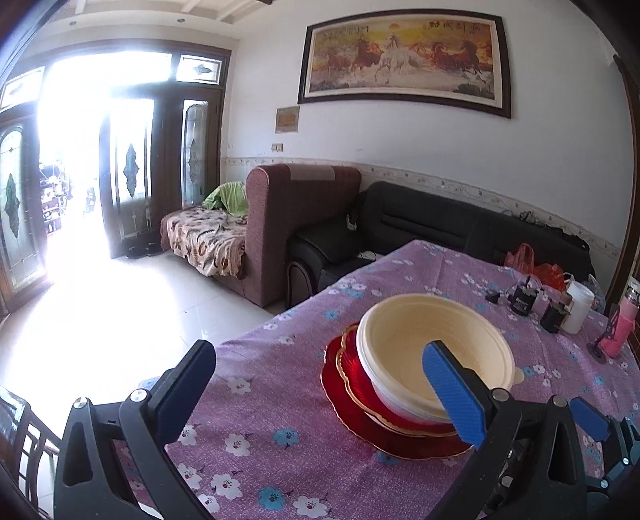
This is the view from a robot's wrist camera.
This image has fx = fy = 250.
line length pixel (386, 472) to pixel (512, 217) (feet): 5.9
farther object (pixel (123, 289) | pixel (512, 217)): pixel (123, 289)
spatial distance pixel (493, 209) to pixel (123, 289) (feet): 9.9
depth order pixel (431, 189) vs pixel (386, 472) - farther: pixel (431, 189)
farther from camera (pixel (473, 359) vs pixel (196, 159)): pixel (196, 159)
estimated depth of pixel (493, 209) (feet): 4.6
